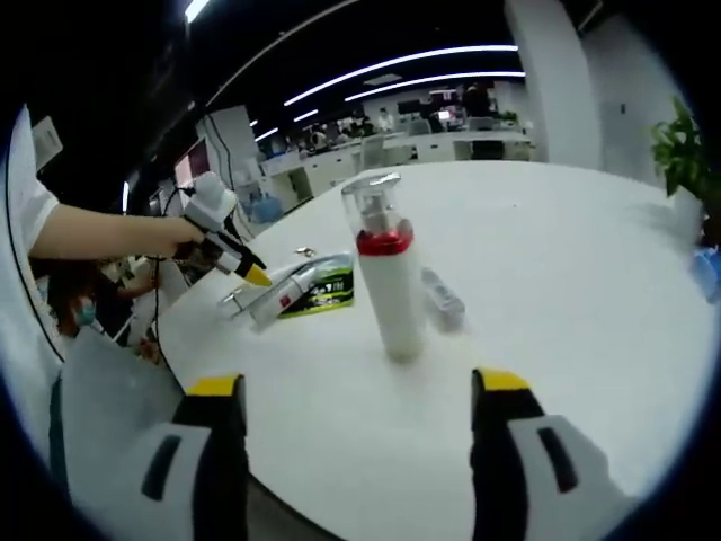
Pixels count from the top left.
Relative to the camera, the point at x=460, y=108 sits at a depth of 344.7 centimetres.
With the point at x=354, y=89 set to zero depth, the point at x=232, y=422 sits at -444.8 centimetres.
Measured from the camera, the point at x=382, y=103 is 468.8 centimetres away.
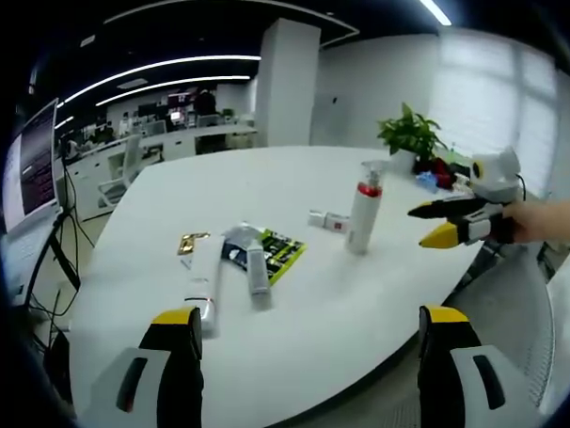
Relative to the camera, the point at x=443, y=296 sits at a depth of 24.2 centimetres.
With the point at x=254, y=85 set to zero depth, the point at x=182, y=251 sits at -441.7 centimetres.
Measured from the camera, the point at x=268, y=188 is 60.9 centimetres away.
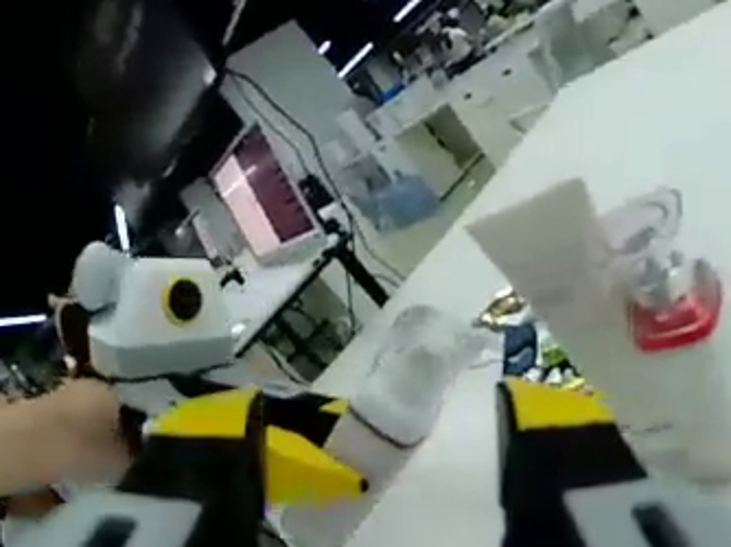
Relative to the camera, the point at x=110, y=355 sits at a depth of 20.8 centimetres.
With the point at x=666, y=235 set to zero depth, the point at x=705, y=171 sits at 24.2 centimetres.
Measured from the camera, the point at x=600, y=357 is 20.0 centimetres away.
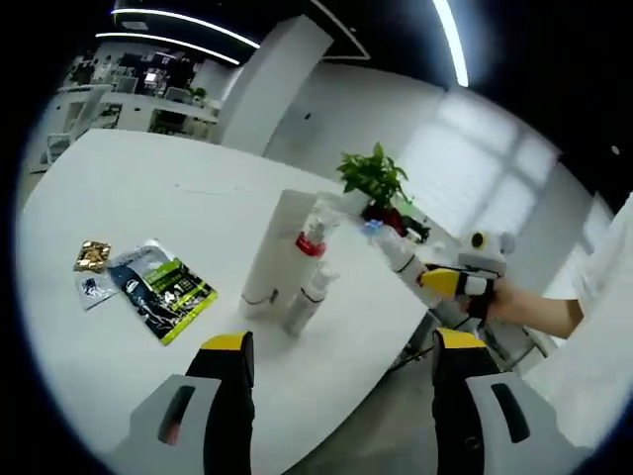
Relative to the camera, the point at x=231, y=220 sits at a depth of 43.6 centimetres.
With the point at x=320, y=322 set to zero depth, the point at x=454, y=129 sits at 155.7 centimetres.
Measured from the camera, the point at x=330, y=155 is 271.1 centimetres away.
